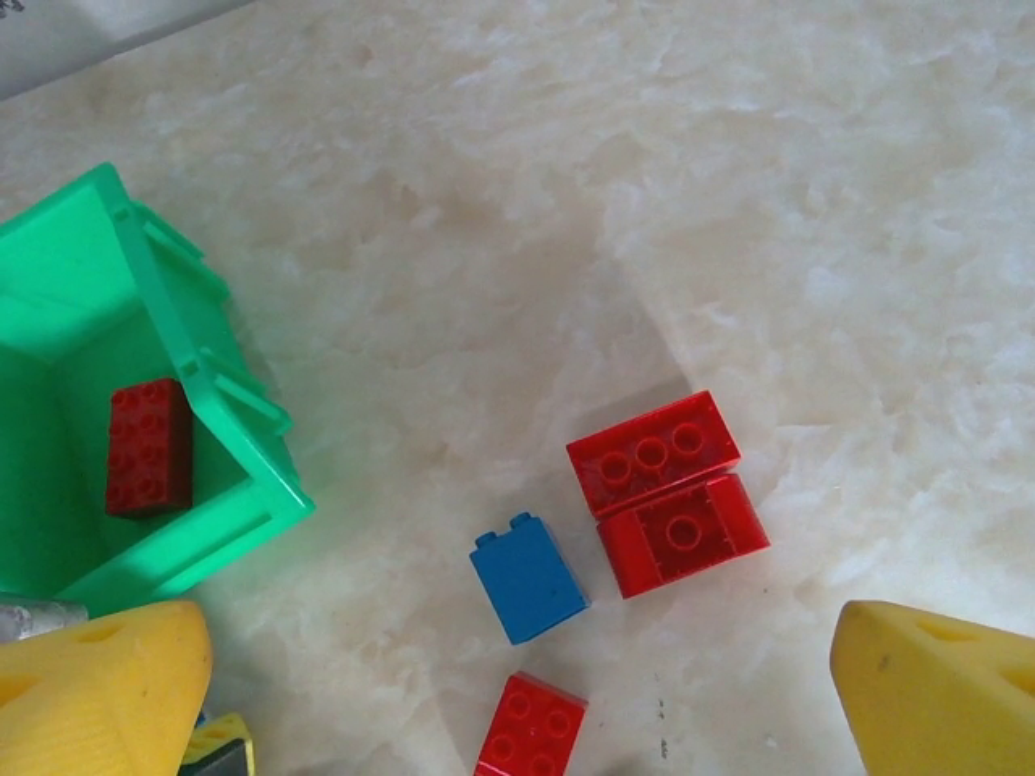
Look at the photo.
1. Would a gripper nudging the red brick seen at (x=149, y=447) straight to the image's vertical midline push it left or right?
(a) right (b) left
(a)
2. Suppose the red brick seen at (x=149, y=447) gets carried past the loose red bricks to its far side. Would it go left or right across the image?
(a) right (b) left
(a)
